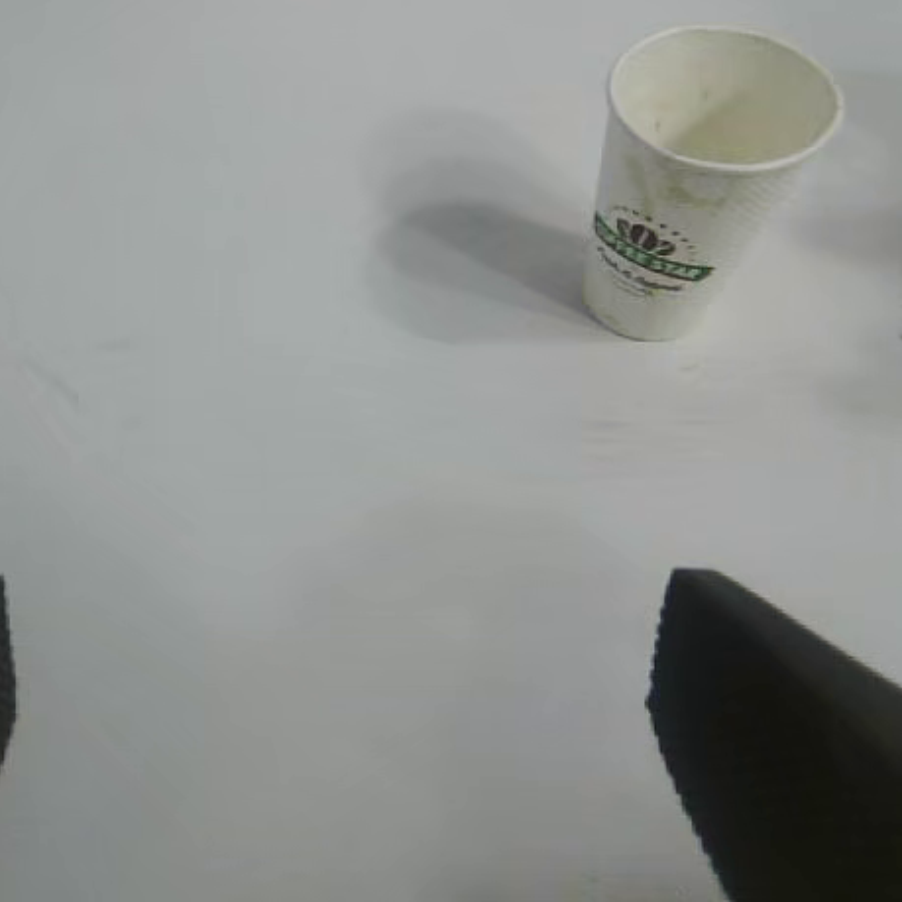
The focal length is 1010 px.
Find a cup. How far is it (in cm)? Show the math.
Pixel: (694, 183)
Opposite edges: (586, 296), (767, 37)
Span in pixels = sqrt((767 - 586)**2 + (296 - 37)**2) = 316 px
Physical span ~ 12.7 cm
Distance from the camera = focal length * physical span / span in pixels = 1010 * 12.7 / 316 = 40.6 cm
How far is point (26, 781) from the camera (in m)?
0.350
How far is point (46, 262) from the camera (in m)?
0.494
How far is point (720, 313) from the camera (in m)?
0.471
